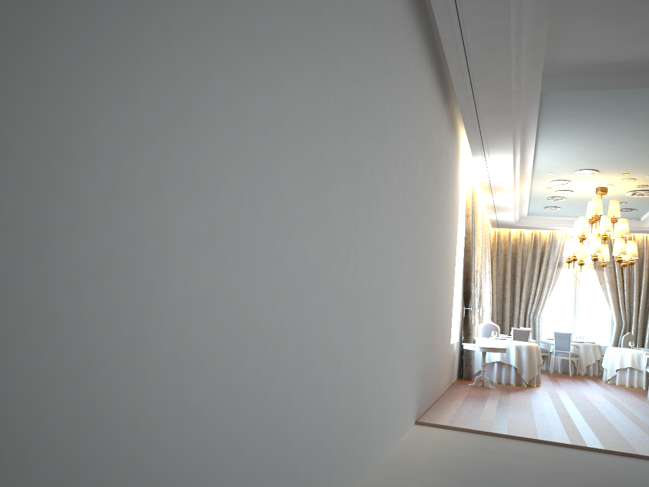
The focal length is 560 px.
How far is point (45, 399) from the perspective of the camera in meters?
1.37

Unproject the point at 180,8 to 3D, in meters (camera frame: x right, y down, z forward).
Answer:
(-0.47, -0.76, 1.82)

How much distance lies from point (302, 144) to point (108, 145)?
1444 millimetres

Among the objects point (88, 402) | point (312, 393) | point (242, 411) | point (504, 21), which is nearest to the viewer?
point (88, 402)

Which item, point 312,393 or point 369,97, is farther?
point 369,97

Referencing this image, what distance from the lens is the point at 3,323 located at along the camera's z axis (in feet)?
4.09

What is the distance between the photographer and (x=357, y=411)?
4159 mm

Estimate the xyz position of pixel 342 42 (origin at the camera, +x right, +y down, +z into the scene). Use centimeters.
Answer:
(11, -122, 341)

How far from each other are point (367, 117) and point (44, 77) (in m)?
2.91

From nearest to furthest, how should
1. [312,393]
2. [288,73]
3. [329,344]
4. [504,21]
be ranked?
[288,73]
[312,393]
[329,344]
[504,21]

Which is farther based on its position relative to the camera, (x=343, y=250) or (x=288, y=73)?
(x=343, y=250)

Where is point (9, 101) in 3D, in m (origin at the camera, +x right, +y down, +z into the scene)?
(-0.69, -0.31, 1.24)

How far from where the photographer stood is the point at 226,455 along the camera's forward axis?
89.0 inches

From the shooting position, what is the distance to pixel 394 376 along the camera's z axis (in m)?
5.38

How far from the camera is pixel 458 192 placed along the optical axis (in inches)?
394

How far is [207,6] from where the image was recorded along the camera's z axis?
1972mm

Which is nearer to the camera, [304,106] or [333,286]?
[304,106]

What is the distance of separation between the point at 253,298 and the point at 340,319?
1295 mm

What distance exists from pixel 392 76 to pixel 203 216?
10.4 ft

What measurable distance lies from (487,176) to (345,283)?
324 inches

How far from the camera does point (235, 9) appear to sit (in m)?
2.16

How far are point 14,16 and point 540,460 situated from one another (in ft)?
18.7

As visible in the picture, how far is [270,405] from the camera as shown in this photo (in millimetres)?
2654
